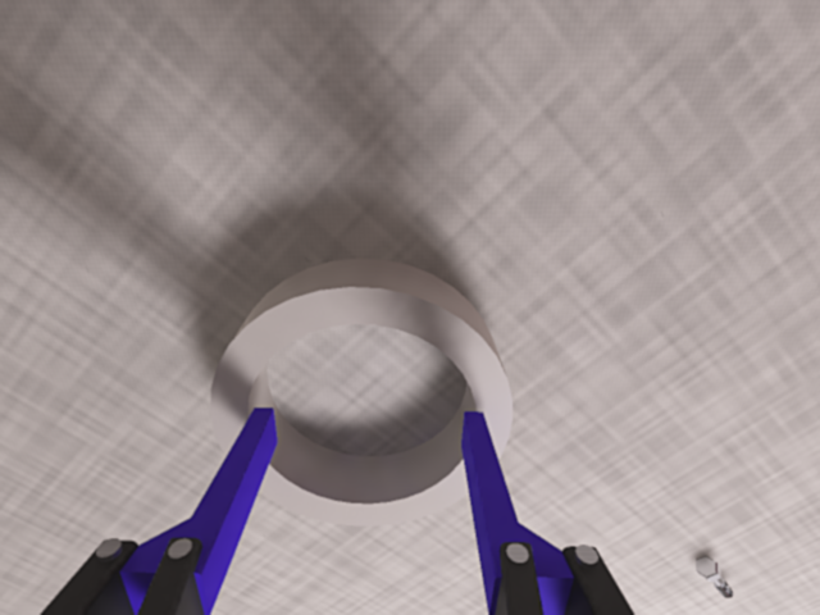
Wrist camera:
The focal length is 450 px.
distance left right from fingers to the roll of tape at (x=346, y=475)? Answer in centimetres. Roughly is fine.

left by 1

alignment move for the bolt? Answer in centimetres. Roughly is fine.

right by 16 / down by 11

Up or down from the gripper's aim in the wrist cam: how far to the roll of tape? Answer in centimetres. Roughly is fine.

down by 4

